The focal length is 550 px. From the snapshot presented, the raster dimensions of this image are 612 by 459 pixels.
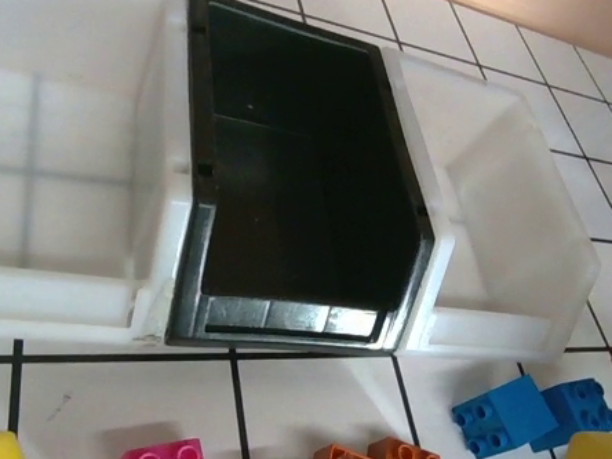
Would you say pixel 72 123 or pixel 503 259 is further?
pixel 503 259

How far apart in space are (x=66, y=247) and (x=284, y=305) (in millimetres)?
111

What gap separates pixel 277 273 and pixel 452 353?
0.11 meters

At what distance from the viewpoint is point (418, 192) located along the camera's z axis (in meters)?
0.28

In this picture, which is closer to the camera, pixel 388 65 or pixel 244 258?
pixel 244 258

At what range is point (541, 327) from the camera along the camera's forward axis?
32.3 cm

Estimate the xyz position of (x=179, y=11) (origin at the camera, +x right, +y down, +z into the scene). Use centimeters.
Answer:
(-6.3, -10.8, 27.5)

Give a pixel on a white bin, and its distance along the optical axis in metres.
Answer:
(11, 175), 0.270 metres

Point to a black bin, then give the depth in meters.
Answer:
(308,189), 0.356 meters

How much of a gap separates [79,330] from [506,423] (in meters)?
0.22

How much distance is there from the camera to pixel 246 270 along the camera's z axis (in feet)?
0.99

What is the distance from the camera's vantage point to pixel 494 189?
0.39 m

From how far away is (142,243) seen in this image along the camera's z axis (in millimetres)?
249

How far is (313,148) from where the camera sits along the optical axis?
1.225ft

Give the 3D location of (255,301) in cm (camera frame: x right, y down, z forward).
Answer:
(-2.3, 3.3, 24.7)

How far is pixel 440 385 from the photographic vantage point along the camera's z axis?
322mm

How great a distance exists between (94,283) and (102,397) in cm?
5.7

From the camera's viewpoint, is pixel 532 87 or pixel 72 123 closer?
pixel 72 123

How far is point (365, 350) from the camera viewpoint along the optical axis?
0.912ft
